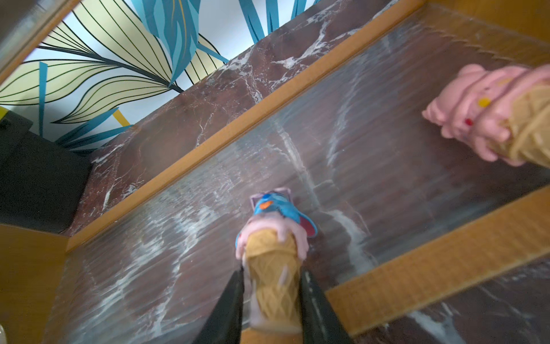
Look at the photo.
The side-to-side move that centers the gripper on the orange-wood rack at pixel (416, 286) is 6.9cm right.
The camera is separated from the orange-wood rack at pixel (416, 286) by 9.1cm.
